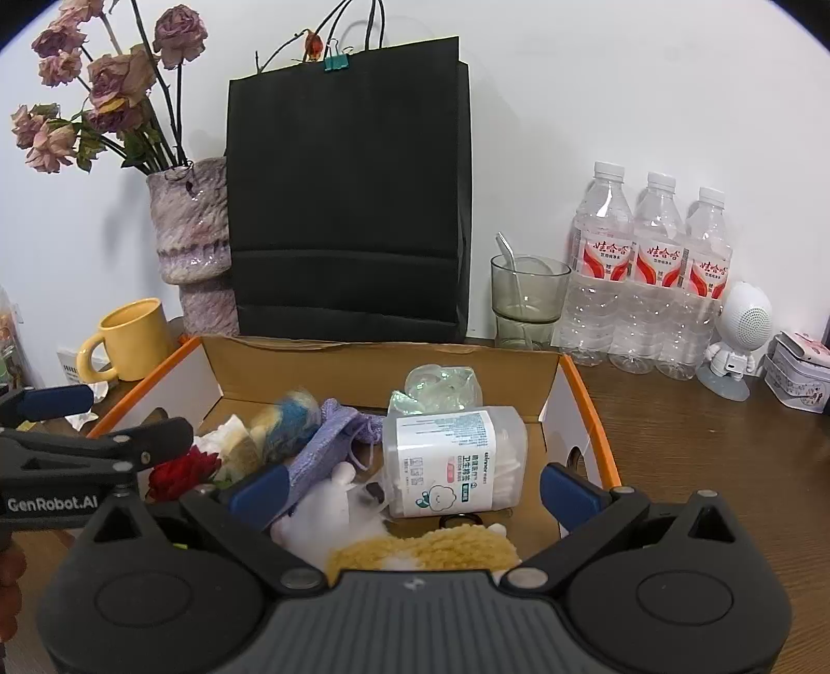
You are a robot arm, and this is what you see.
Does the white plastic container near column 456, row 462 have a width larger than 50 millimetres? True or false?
true
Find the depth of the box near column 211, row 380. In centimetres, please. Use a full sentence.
Looking through the camera, the box near column 211, row 380 is about 33.7 centimetres away.
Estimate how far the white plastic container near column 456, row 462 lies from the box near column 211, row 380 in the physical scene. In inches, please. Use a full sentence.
distance from the box near column 211, row 380 to the white plastic container near column 456, row 462 is roughly 10.1 inches
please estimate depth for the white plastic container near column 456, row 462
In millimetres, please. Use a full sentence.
Relative to the camera, the white plastic container near column 456, row 462 sits at a depth of 213 millimetres.
